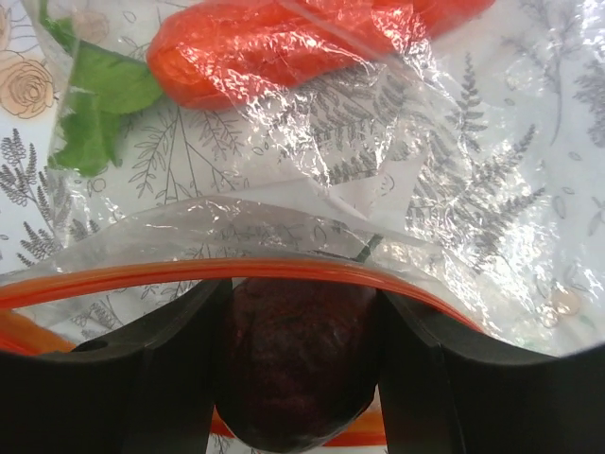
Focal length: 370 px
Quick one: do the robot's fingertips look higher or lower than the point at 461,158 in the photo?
Lower.
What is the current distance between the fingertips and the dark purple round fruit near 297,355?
5.5 cm.
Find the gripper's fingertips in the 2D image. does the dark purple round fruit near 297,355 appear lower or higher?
Lower.
